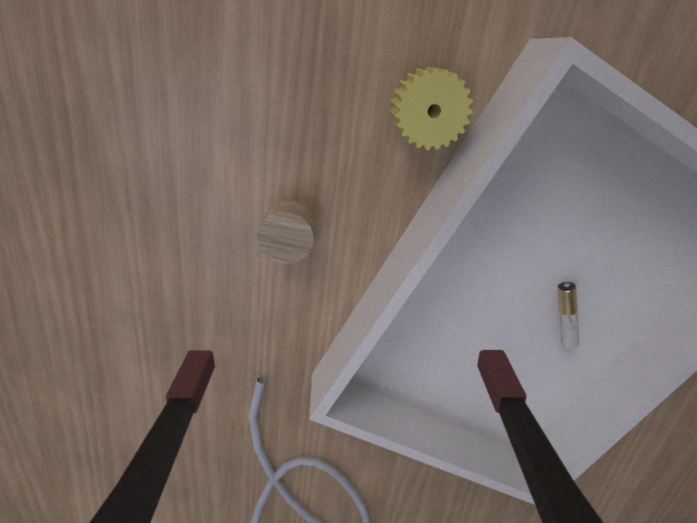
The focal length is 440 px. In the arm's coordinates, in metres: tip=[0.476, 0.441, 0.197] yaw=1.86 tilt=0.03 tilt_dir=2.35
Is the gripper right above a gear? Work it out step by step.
Gear: at (441, 113)
Where the gripper would land: (340, 221)
Error right in the picture ≈ 0.048 m
Error up in the picture ≈ 0.062 m
Picture right, in the arm's axes = (cos(yaw), sin(yaw)) = (cos(1.86), sin(1.86)) = (-0.285, 0.958)
Picture up, in the arm's axes = (-sin(yaw), cos(yaw)) = (-0.958, -0.285)
Move = error right × picture right + error up × picture up = 0.048 × (-0.285, 0.958) + 0.062 × (-0.958, -0.285) = (-0.073, 0.028) m
Target = tip + move = (0.476, 0.441) + (-0.073, 0.028) = (0.403, 0.469) m
Length of the move = √((-0.073)² + 0.028²) = 0.078 m
Lined up (within 0.02 m)? 0.078 ≥ 0.02, so no
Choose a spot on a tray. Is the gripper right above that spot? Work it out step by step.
Tray: at (506, 266)
Where the gripper would land: (340, 221)
Error right in the picture ≈ 0.099 m
Error up in the picture ≈ -0.027 m
Picture right, in the arm's axes = (cos(yaw), sin(yaw)) = (cos(1.86), sin(1.86)) = (-0.285, 0.958)
Picture up, in the arm's axes = (-sin(yaw), cos(yaw)) = (-0.958, -0.285)
Move = error right × picture right + error up × picture up = 0.099 × (-0.285, 0.958) + (-0.027) × (-0.958, -0.285) = (-0.002, 0.103) m
Target = tip + move = (0.476, 0.441) + (-0.002, 0.103) = (0.474, 0.544) m
Length of the move = √((-0.002)² + 0.103²) = 0.103 m
Lined up (within 0.02 m)? 0.103 ≥ 0.02, so no
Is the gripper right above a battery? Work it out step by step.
Battery: at (569, 314)
Where the gripper would land: (340, 221)
Error right in the picture ≈ 0.138 m
Error up in the picture ≈ -0.056 m
Picture right, in the arm's axes = (cos(yaw), sin(yaw)) = (cos(1.86), sin(1.86)) = (-0.285, 0.958)
Picture up, in the arm's axes = (-sin(yaw), cos(yaw)) = (-0.958, -0.285)
Move = error right × picture right + error up × picture up = 0.138 × (-0.285, 0.958) + (-0.056) × (-0.958, -0.285) = (0.014, 0.148) m
Target = tip + move = (0.476, 0.441) + (0.014, 0.148) = (0.490, 0.589) m
Length of the move = √(0.014² + 0.148²) = 0.149 m
Lined up (within 0.02 m)? 0.149 ≥ 0.02, so no
